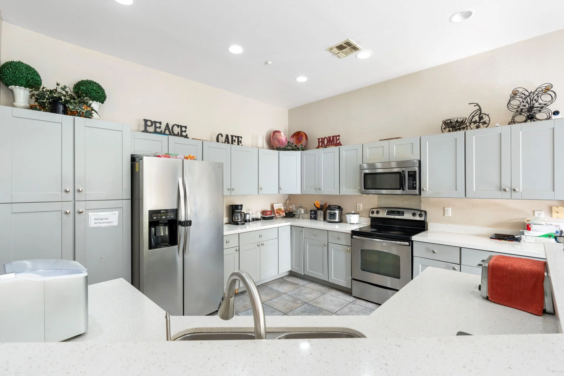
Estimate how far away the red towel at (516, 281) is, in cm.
128.6
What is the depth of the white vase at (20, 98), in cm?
228.1
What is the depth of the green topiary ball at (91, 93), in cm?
264.8
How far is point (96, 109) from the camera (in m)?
2.734
